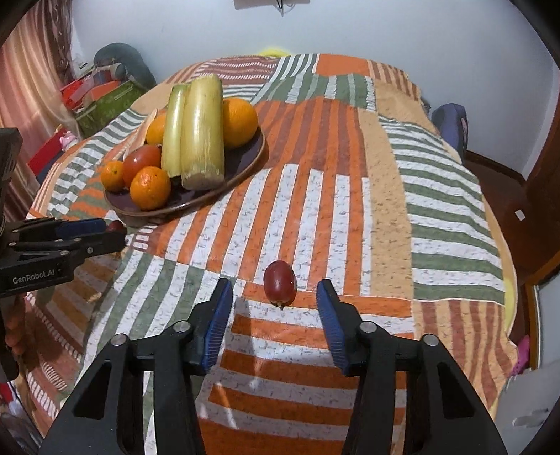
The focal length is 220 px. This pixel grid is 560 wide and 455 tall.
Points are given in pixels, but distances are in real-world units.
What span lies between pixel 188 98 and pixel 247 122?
0.066 m

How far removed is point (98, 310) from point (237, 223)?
0.135m

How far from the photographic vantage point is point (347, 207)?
16.9 cm

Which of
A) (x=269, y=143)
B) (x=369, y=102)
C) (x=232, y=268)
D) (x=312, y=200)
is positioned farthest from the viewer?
(x=369, y=102)

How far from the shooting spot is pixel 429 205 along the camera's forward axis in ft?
0.545

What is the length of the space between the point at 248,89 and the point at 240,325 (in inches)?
16.52

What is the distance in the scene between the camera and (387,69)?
353 millimetres

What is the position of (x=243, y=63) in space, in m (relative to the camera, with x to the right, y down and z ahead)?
(-0.088, -0.423, 0.445)

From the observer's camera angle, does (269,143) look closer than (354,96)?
Yes

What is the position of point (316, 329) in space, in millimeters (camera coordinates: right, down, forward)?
(22, 61, 121)

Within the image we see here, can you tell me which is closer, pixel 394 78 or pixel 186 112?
pixel 186 112

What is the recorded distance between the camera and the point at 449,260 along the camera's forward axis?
136 millimetres

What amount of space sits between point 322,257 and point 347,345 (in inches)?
3.27

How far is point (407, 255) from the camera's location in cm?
14.3

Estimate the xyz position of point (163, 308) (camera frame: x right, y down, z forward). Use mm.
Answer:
(-81, 56, 130)

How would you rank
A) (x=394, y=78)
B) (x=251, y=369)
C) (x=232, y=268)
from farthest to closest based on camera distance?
(x=394, y=78) > (x=232, y=268) > (x=251, y=369)

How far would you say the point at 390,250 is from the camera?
0.147m

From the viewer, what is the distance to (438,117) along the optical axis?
0.882 m

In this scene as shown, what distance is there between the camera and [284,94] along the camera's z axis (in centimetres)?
32.2

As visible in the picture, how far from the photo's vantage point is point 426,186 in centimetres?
17.8

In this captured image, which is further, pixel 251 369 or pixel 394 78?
pixel 394 78

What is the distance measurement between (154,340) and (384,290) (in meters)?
0.134

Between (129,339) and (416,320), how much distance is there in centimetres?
15.7
